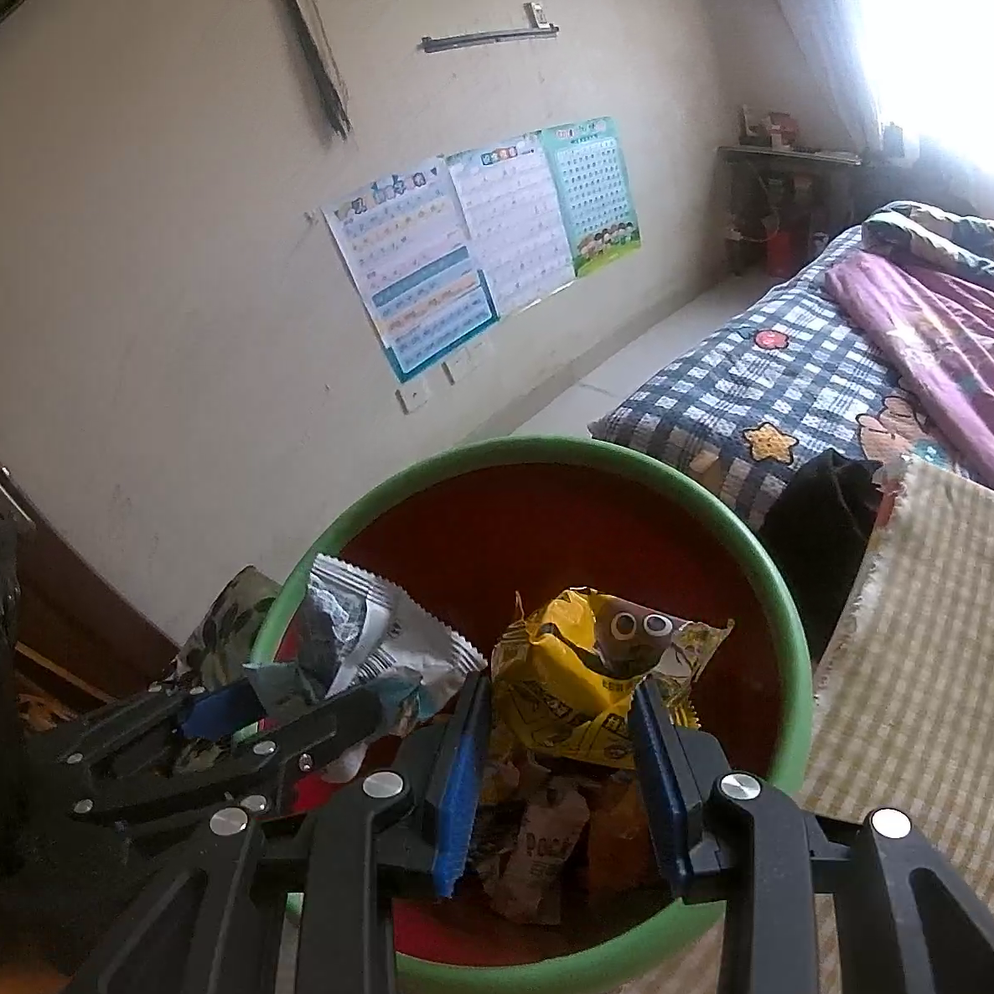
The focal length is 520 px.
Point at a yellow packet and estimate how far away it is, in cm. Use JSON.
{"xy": [570, 662], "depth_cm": 12.7}
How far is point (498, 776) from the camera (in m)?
0.293
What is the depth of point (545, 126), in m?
1.196
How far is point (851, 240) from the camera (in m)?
1.242
